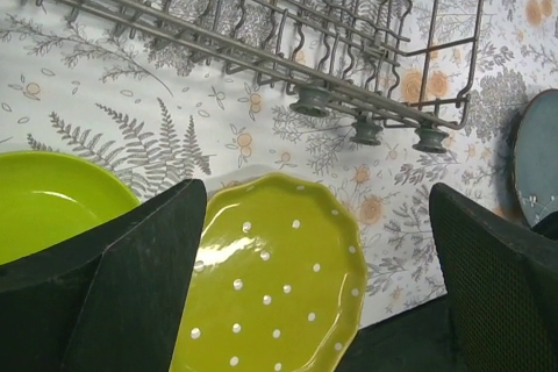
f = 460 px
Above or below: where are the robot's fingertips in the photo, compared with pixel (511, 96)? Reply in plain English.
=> The robot's fingertips appear below pixel (511, 96) in the photo.
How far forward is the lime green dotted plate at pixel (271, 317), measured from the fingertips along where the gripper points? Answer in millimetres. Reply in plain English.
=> Ignoring sideways offset, the lime green dotted plate at pixel (271, 317) is ahead of the fingertips along the gripper's pointing direction by 46 mm.
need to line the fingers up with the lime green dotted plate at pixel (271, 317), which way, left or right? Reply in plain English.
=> To grasp the lime green dotted plate at pixel (271, 317), the jaws have to slide left.
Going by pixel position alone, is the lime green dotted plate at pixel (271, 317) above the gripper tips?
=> Nope.
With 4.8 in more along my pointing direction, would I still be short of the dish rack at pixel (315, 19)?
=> yep
